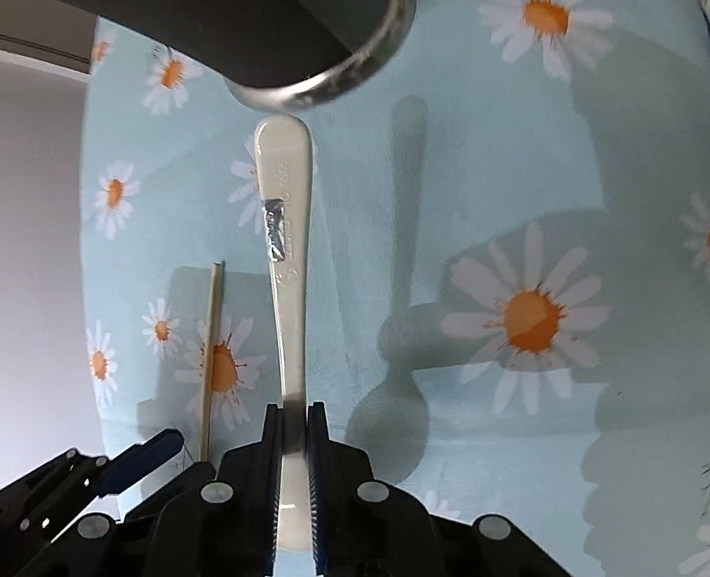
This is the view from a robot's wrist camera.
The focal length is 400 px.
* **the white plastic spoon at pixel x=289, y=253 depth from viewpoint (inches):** 4.3
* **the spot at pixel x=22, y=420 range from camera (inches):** 34.7
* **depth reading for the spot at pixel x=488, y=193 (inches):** 5.1
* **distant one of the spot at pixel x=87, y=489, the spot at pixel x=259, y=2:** spot at pixel x=87, y=489
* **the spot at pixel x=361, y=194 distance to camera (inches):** 5.8
